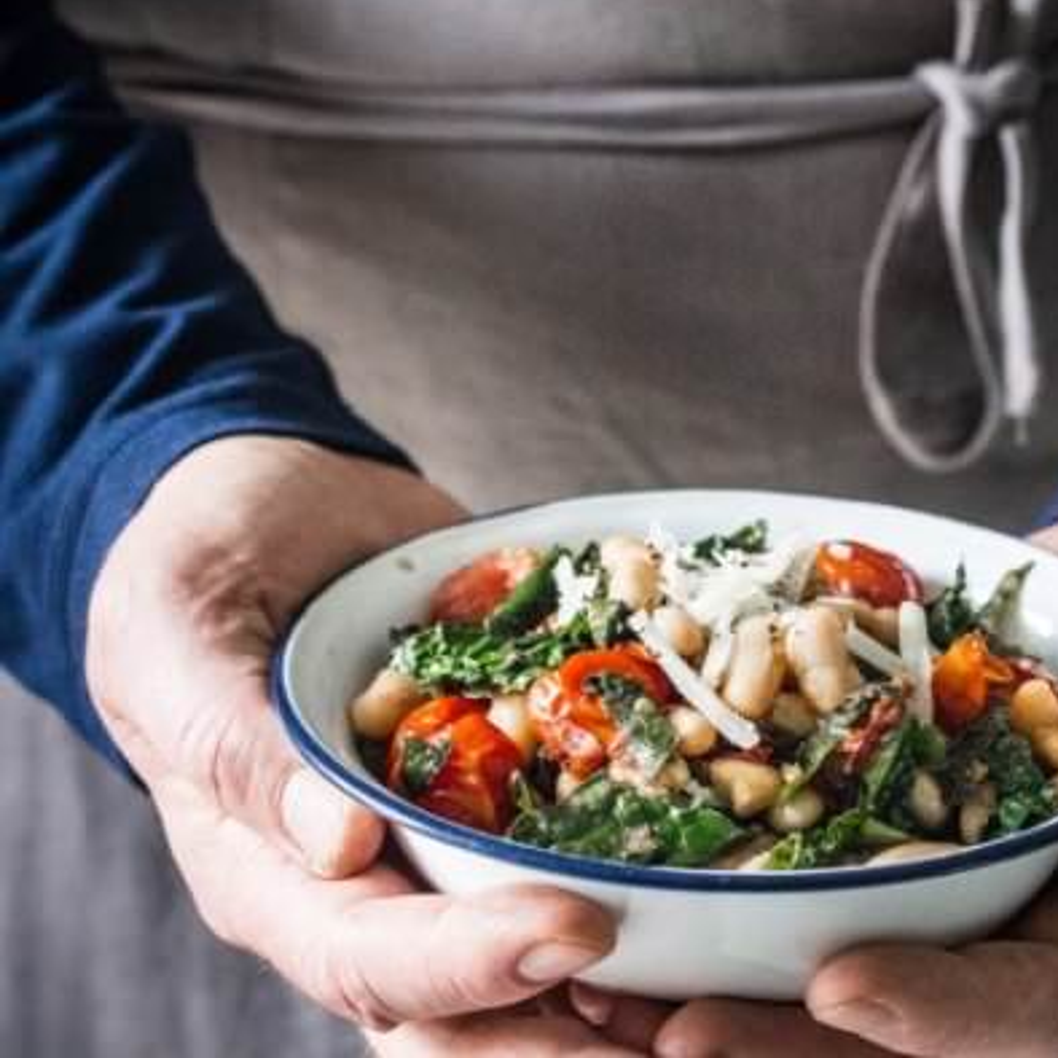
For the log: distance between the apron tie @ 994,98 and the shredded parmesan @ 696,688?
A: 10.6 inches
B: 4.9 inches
A
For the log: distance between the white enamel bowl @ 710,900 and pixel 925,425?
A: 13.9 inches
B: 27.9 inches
A
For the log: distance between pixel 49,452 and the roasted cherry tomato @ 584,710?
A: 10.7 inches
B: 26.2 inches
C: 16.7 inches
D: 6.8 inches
D
